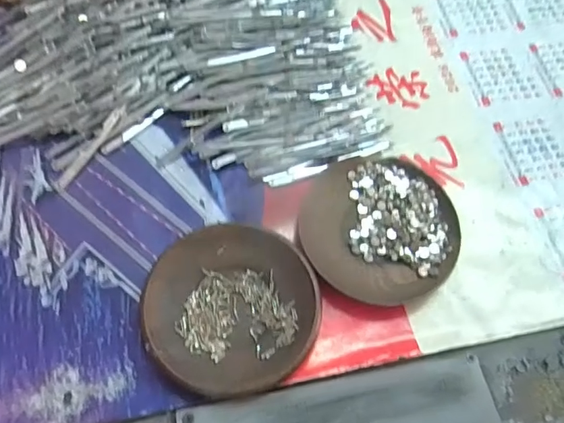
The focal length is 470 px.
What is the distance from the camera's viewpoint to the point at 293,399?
0.298 m

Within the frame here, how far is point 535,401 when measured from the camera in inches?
12.27

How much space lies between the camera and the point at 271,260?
1.091 feet

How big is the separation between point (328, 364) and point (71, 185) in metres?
0.229

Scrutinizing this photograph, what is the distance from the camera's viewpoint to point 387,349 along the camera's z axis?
31.6 centimetres

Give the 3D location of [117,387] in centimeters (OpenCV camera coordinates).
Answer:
(-10.2, 11.0, 29.6)

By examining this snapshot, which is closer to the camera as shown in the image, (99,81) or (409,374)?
(409,374)

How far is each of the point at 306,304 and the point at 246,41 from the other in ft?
0.702

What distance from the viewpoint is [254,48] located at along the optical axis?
0.380 m

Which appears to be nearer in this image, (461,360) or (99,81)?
(461,360)

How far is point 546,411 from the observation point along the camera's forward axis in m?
0.309

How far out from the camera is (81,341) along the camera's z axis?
1.015 ft

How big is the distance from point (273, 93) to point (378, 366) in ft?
0.717

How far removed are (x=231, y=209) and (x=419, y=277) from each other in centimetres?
14.5

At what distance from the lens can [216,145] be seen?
375mm

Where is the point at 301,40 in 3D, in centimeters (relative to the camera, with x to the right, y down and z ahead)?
(1.6, -13.9, 38.4)

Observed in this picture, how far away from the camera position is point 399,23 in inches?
18.01

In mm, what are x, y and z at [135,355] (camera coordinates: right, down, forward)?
(-95, 94, 308)

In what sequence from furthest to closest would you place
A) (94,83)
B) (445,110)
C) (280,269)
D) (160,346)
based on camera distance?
(445,110) > (94,83) > (280,269) > (160,346)

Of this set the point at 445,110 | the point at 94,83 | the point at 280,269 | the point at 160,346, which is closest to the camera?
the point at 160,346

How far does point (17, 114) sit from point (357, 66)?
0.916ft

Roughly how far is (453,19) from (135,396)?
43.2cm

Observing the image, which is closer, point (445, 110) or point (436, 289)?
point (436, 289)
